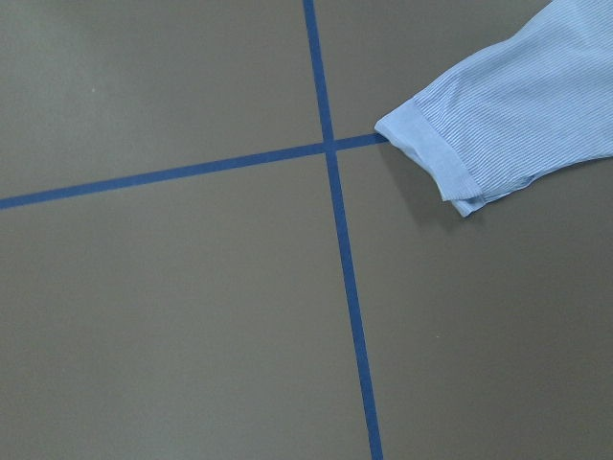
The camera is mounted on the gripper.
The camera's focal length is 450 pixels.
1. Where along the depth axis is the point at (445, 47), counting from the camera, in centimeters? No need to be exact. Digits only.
41
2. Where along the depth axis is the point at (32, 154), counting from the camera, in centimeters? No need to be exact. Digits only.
43
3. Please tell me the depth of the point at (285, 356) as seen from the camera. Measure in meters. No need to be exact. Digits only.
0.40
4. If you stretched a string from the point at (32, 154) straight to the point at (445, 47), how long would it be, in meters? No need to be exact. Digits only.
0.41
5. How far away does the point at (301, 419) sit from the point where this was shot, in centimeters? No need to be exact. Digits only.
39
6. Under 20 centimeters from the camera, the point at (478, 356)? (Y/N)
N
